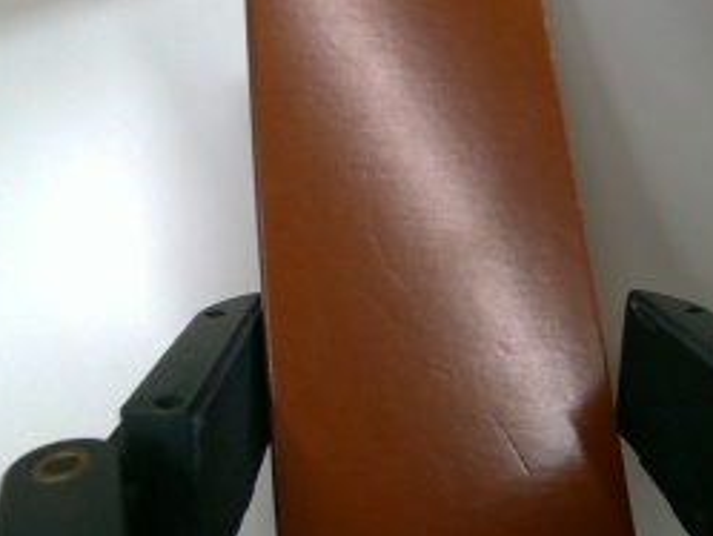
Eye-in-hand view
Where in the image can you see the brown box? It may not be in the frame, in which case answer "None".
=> 430,293
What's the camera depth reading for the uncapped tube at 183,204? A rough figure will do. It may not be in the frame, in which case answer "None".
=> None
